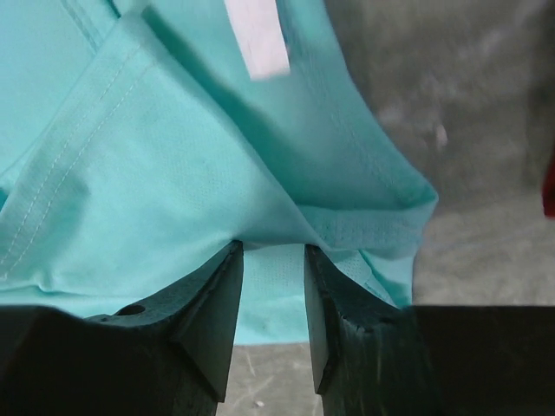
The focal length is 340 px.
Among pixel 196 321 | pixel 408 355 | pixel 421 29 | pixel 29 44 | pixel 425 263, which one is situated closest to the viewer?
pixel 408 355

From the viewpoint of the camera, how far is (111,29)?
0.115m

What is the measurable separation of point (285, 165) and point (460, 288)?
0.107 metres

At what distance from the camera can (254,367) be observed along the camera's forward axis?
247 mm

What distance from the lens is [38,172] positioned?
154mm

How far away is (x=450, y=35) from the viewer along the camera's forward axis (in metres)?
0.102

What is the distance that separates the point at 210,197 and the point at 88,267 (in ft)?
0.301

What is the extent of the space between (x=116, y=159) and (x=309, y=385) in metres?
0.209

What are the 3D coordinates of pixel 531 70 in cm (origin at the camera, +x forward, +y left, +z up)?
(10.4, -7.6, 4.2)

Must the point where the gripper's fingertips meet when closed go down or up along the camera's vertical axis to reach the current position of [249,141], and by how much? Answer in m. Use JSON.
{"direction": "up", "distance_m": 0.043}

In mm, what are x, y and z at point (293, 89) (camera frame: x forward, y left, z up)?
(117, -3, 40)

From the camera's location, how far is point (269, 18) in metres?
0.103

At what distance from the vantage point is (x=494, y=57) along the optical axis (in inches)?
4.08

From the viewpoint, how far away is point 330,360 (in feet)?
0.224

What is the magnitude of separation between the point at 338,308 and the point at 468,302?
0.425 ft

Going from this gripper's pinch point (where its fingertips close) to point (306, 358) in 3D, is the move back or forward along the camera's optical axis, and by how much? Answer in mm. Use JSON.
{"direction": "forward", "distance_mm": 80}

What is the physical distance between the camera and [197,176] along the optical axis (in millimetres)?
140

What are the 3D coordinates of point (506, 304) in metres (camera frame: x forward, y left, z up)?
(0.169, -0.111, -0.049)

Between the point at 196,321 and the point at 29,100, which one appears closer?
the point at 196,321

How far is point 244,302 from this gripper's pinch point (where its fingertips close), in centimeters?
4.3

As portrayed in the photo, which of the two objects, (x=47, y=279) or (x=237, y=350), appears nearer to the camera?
(x=47, y=279)

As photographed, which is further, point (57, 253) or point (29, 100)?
point (57, 253)

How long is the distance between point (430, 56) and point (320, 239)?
80 millimetres

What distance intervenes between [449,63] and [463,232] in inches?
2.88

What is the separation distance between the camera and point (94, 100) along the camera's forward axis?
13.0 centimetres

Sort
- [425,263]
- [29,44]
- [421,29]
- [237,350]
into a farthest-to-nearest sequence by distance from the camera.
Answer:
[237,350] → [425,263] → [29,44] → [421,29]

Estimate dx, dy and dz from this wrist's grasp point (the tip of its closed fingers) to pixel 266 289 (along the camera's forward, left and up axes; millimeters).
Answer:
(20, 4, -23)
